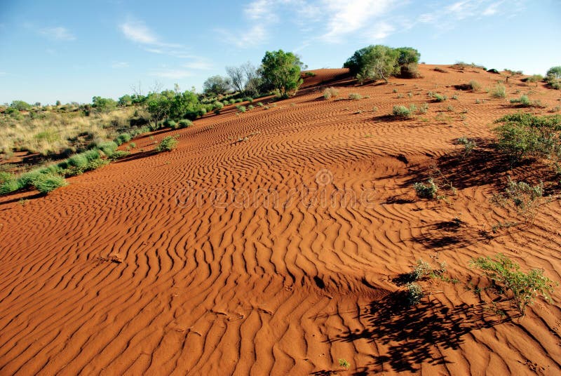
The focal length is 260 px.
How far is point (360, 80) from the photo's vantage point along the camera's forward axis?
75.6ft

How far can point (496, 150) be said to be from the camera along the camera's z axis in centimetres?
636

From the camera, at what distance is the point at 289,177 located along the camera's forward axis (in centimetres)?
693

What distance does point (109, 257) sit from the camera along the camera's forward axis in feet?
15.9

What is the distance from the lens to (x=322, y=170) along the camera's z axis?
6.91m

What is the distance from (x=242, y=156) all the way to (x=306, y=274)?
6521mm

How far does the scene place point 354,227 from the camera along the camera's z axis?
4.56 metres

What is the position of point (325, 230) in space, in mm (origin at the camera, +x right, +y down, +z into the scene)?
(785, 736, 4594)

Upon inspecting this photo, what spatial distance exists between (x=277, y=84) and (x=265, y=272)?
2353cm

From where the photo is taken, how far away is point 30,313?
377 cm

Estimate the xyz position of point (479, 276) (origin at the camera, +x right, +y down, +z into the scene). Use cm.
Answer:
(238, 105, 316)

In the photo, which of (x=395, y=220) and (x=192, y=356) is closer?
(x=192, y=356)

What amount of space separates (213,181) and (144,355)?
5.24 metres

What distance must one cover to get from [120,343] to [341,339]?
2.47 metres

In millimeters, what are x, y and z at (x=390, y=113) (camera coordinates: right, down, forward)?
(4804, -3269, 11586)

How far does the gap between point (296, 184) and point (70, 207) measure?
6854 mm

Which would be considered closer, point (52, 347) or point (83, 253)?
point (52, 347)

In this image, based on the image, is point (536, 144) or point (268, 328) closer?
point (268, 328)

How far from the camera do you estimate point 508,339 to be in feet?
8.11

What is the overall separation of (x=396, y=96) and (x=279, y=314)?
1558 cm

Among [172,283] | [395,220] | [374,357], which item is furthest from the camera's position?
[395,220]

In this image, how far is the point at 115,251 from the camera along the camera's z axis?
502 cm

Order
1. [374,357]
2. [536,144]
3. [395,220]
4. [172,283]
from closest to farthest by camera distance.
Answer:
1. [374,357]
2. [172,283]
3. [395,220]
4. [536,144]
